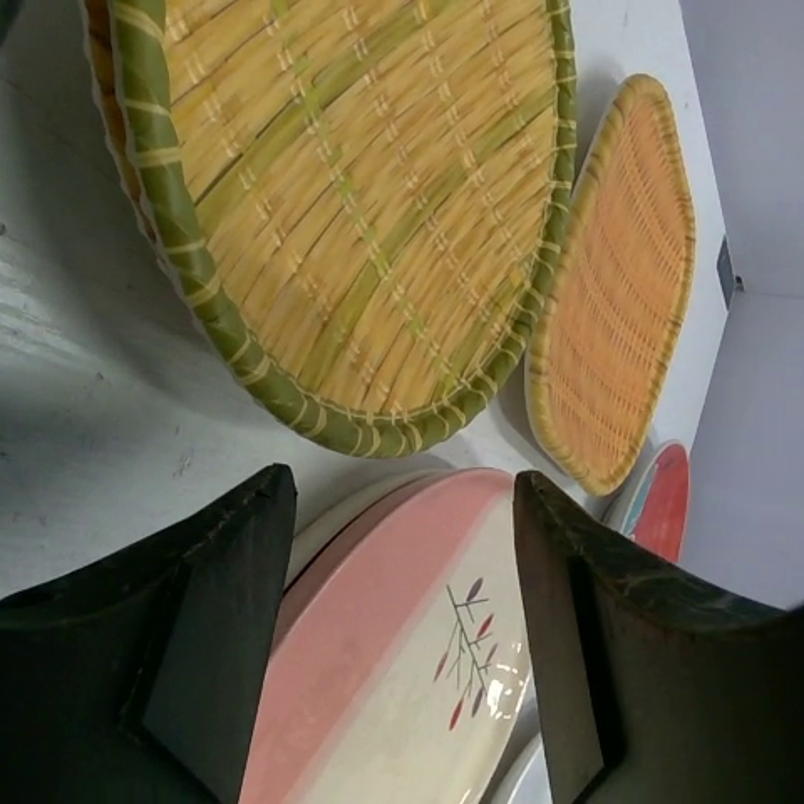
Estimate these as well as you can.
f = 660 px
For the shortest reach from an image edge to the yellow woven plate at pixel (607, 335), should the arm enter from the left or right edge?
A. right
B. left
A.
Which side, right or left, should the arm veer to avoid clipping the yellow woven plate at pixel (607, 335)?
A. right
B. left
B.
